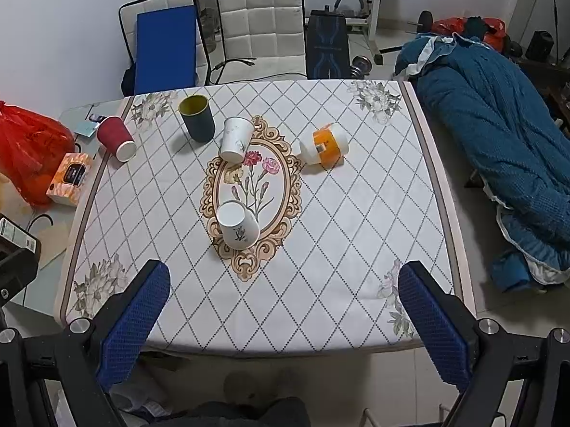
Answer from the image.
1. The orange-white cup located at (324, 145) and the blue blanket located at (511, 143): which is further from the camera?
the blue blanket
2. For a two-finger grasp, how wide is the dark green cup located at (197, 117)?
6.8 cm
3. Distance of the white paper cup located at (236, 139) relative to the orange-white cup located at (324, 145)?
19.3 cm
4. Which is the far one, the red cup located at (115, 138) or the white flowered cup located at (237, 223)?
the red cup
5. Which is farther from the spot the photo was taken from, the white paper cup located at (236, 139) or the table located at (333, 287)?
the white paper cup
